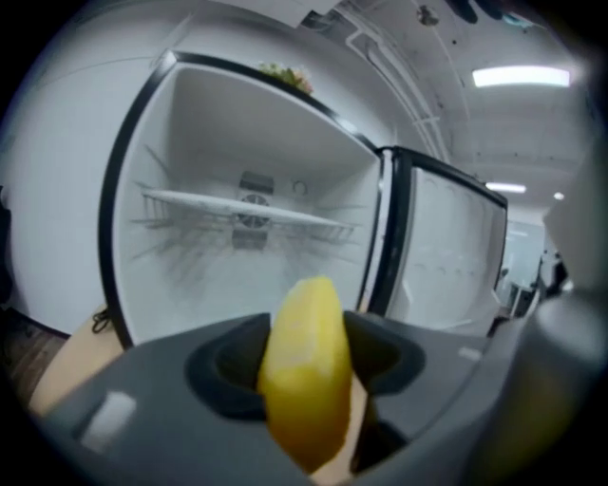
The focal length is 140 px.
**Question:** Report the point-to-point distance between the spot at (237, 195) and the spot at (323, 311). (in inches) Reply in plain English.
**Answer:** The spot at (237, 195) and the spot at (323, 311) are 12.3 in apart.

**Question:** Work out how far the spot at (323, 311) is from the camera's viewpoint. (in inches) Reply in plain English.
**Answer:** The distance between the lens and the spot at (323, 311) is 3.4 in.

**Question:** Depth check: which is nearer the camera, the spot at (407, 349) or the spot at (205, 216)? Reply in plain English.
**Answer:** Looking at the spot at (407, 349) and the spot at (205, 216), what sits nearer the lens is the spot at (407, 349).

**Question:** what is distance of the spot at (237, 195) to the camera
(in inches) Reply in plain English.
**Answer:** The depth of the spot at (237, 195) is 11.8 in.

**Question:** I'd like the distance from the camera to the spot at (370, 275). (in inches) Reply in plain English.
**Answer:** The camera is separated from the spot at (370, 275) by 10.6 in.

**Question:** Can you tell how far the spot at (417, 322) is from the camera? (in inches) Reply in plain English.
**Answer:** The spot at (417, 322) lies at roughly 9.6 in from the camera.

